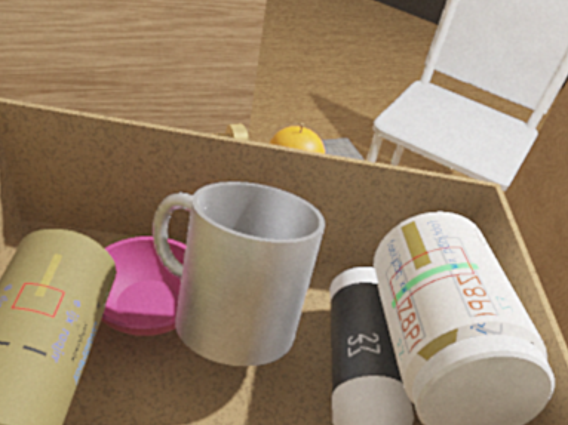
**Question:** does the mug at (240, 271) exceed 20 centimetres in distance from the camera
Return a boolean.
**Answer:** True

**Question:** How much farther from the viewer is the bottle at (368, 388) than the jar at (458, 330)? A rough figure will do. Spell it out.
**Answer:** Six centimetres.

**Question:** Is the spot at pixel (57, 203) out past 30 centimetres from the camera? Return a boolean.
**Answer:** True

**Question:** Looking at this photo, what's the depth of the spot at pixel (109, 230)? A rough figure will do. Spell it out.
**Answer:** Forty-eight centimetres.

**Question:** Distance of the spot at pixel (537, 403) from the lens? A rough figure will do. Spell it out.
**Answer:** Twenty-nine centimetres.

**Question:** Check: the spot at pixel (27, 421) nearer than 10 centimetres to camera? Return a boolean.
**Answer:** False

